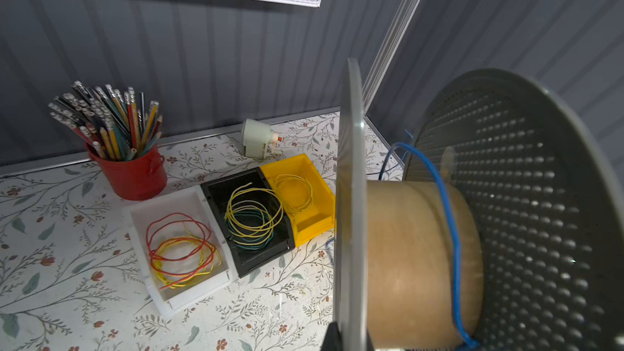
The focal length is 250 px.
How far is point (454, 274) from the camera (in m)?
0.106
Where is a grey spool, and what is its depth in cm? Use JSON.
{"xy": [514, 140], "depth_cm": 9.8}
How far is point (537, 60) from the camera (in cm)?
54.6
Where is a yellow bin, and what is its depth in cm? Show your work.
Position in the image: (302, 166)
Endpoints: (287, 158), (320, 233)
Span in the image = sqrt((320 - 287)**2 + (233 - 158)**2) = 82 px
Actual span ~ 18.4 cm
Depth = focal length * actual span / span in the image = 250 * 18.4 / 82 = 56.1 cm
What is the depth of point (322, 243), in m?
0.589
